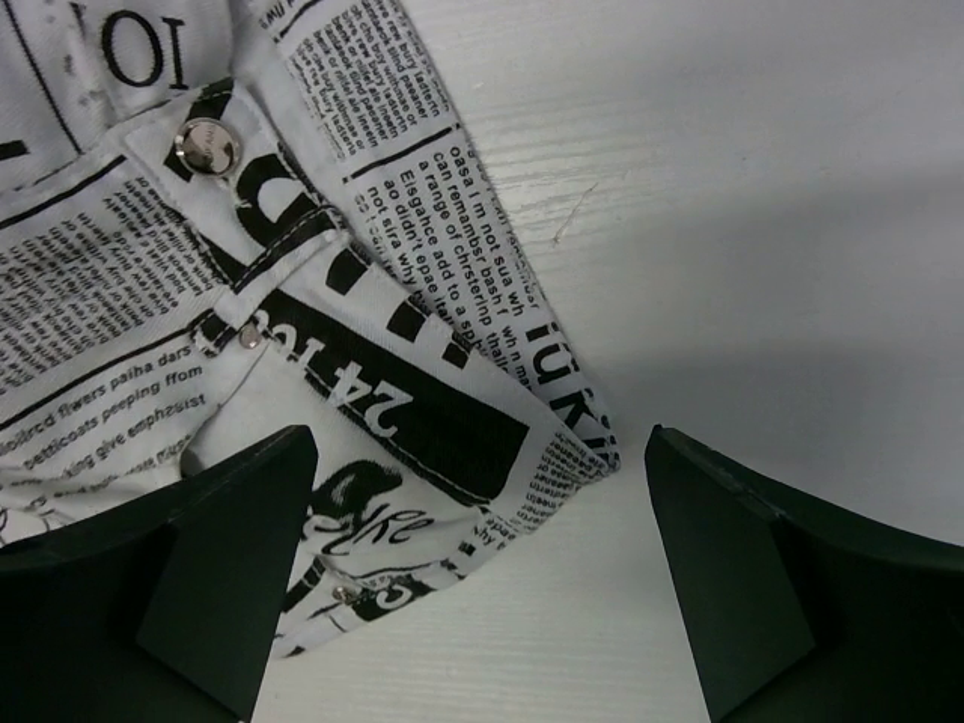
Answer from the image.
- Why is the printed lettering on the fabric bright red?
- The lettering isn't red; it is black and white.
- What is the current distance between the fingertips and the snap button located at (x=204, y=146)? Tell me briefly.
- Estimated at 4.8 inches.
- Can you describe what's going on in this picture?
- A piece of white fabric printed with black newspaper-style text lies crumpled on a pale surface, with metal buttons on it. Two dark gripper fingers reach in from the bottom corners, one of them overlapping the cloth.
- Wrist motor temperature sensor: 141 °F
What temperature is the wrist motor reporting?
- 141 °F
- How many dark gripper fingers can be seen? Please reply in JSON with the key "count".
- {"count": 2}
